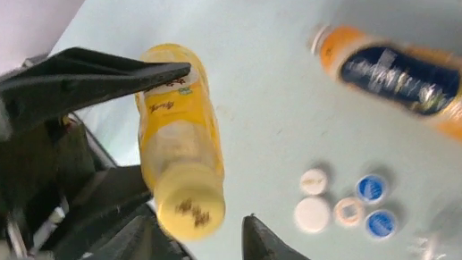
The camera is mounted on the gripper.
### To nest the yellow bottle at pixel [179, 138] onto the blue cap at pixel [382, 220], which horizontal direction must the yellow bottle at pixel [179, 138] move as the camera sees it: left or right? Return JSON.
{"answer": "right"}

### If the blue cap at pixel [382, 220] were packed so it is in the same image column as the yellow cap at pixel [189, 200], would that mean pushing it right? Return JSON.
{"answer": "no"}

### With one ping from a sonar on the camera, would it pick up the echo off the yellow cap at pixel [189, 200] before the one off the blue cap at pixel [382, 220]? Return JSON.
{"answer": "yes"}

